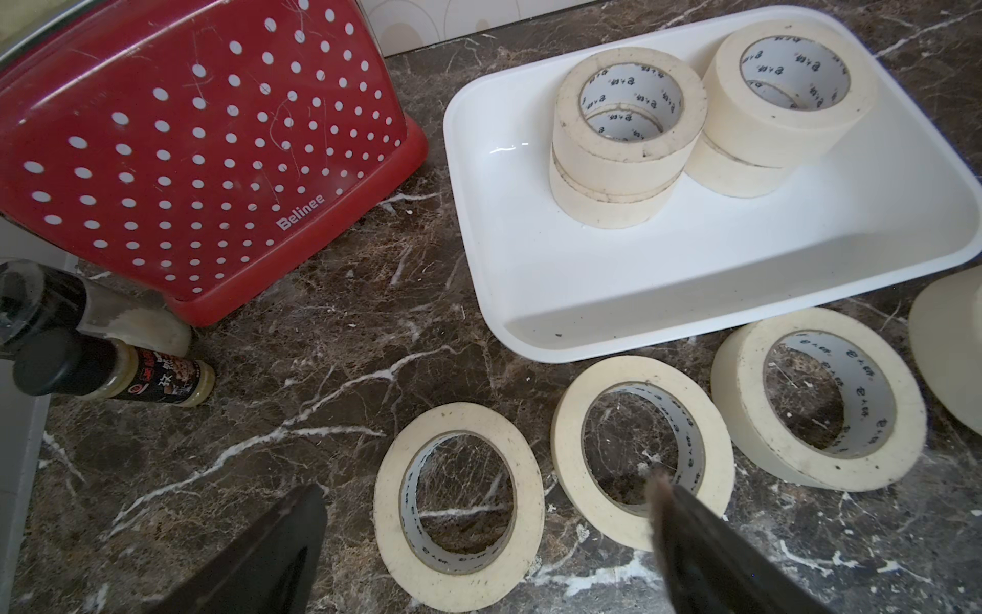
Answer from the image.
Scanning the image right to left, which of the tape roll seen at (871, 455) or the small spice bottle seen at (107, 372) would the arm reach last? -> the small spice bottle
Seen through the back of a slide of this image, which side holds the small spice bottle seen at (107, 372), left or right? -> right
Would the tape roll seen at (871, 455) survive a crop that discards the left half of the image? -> yes
